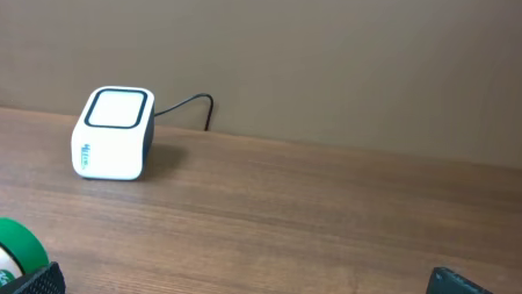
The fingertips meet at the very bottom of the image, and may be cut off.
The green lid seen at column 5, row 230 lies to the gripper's left.
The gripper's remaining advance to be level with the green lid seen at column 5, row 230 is 6 in.
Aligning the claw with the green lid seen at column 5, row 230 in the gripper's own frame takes 7 in to the left and 4 in down.
